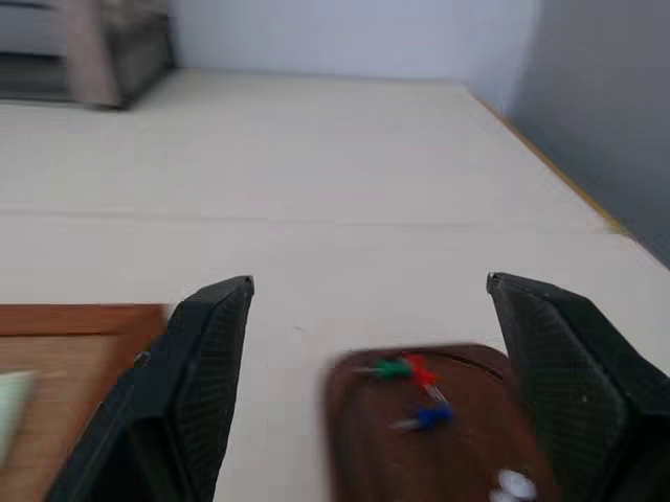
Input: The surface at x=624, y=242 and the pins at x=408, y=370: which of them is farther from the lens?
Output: It would be the surface at x=624, y=242.
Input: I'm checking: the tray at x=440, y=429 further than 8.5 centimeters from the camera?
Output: Yes.
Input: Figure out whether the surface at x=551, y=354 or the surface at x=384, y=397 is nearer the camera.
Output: It looks like the surface at x=551, y=354 is nearer.
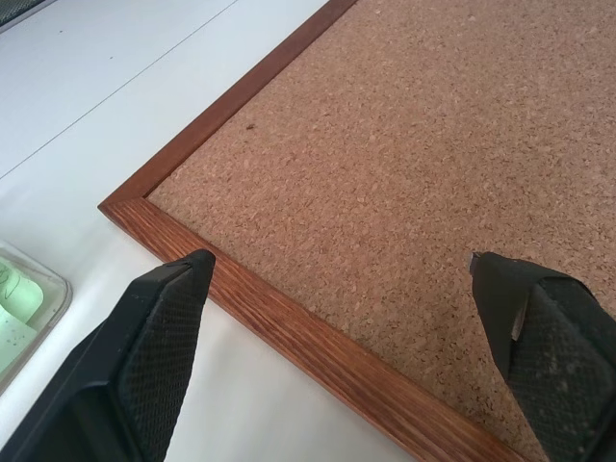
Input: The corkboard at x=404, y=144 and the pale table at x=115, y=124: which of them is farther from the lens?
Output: It would be the pale table.
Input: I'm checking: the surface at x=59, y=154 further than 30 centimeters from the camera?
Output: No.
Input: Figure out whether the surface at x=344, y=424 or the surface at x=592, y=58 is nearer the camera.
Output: It looks like the surface at x=344, y=424 is nearer.
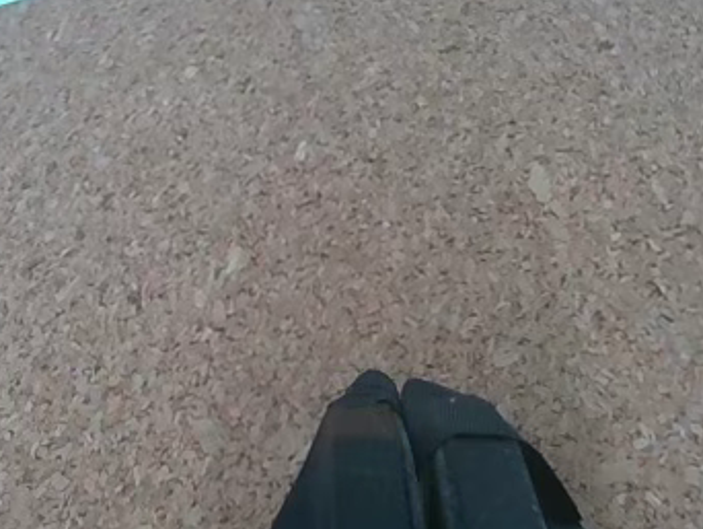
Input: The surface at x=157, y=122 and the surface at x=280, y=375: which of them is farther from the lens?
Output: It would be the surface at x=157, y=122.
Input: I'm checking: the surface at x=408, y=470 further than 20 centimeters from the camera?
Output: No.
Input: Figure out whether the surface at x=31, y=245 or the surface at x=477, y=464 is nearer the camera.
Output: It looks like the surface at x=477, y=464 is nearer.
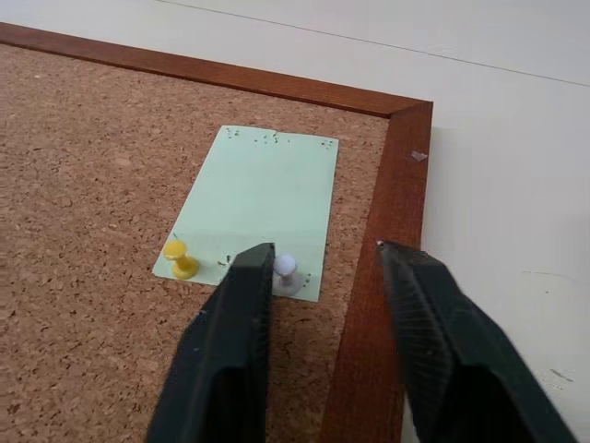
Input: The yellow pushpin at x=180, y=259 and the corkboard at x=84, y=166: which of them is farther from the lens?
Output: It would be the corkboard.
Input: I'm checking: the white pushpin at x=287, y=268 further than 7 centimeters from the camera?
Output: Yes.
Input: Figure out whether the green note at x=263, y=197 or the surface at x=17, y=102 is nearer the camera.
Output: It looks like the green note at x=263, y=197 is nearer.
